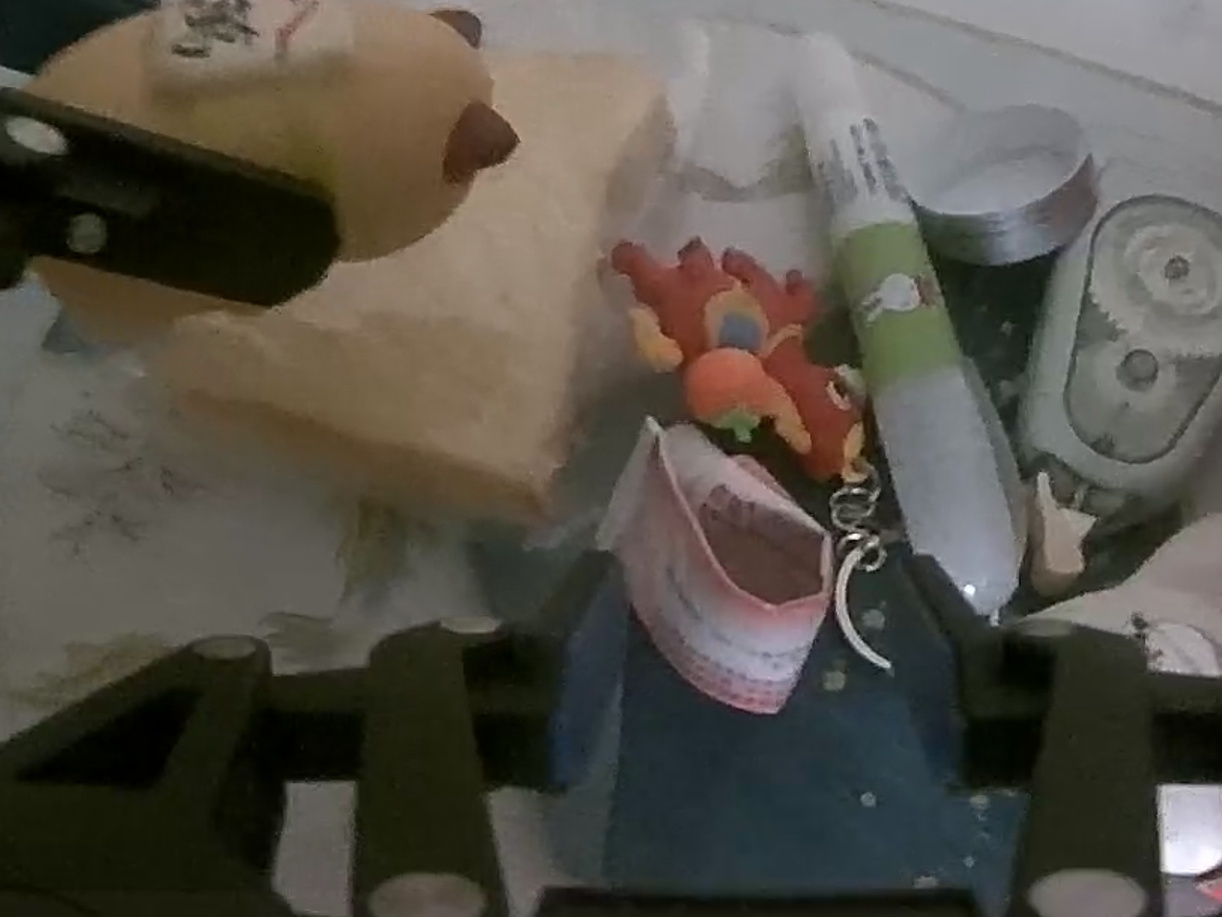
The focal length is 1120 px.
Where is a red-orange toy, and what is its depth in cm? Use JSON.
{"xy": [714, 319], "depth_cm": 20.1}
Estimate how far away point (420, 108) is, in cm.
15.0
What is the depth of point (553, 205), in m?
0.21
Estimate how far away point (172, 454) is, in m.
0.20
